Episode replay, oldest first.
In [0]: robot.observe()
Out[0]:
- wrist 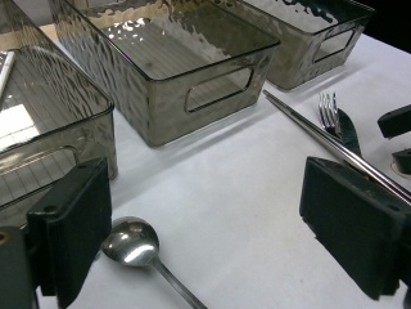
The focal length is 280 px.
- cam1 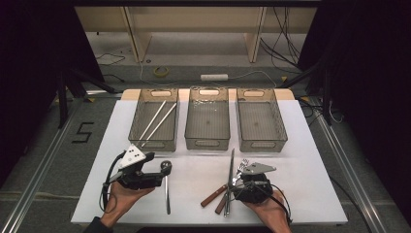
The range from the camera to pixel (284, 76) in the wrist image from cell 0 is 35cm.
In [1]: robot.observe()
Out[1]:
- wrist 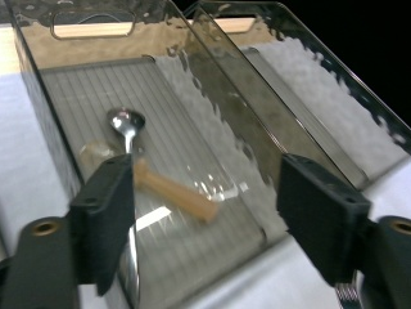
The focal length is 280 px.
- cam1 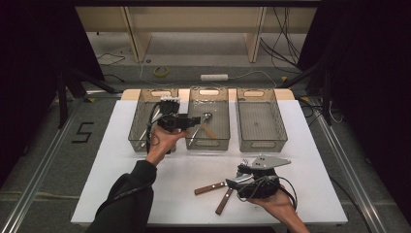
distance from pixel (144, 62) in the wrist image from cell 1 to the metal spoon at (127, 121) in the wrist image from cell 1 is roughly 11cm
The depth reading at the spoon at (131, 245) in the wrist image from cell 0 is 19cm.
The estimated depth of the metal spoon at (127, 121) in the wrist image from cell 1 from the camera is 26cm.
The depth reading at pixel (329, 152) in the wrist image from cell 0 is 30cm.
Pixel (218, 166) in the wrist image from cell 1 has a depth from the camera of 29cm.
